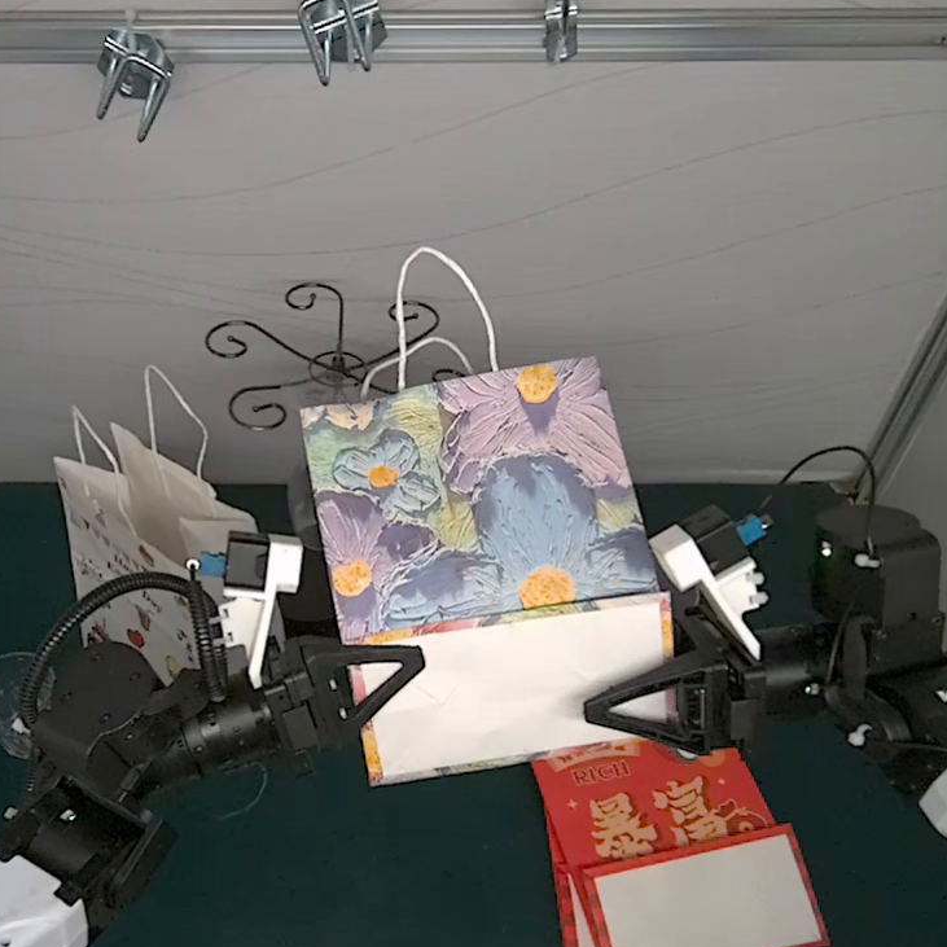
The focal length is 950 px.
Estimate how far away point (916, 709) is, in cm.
52.3
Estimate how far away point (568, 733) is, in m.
0.618
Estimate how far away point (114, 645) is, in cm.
53.3
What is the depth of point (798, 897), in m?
0.871
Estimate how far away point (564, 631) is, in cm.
60.6
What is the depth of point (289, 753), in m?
0.566
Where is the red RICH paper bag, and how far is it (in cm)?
(578, 903), 87.4 cm
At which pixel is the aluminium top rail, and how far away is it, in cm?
(403, 31), 80.1 cm
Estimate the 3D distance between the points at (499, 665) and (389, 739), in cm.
8.7
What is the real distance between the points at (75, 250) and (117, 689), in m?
0.665
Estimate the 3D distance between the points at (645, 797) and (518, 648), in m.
0.415
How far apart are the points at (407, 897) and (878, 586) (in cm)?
52.4
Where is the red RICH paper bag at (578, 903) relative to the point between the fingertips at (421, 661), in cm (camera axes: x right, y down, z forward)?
15.5, 24.6, 25.5
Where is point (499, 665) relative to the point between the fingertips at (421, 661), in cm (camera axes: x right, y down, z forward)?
5.0, 0.2, -0.3
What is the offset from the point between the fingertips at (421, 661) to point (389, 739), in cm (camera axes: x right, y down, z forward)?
-2.1, 5.2, 0.5
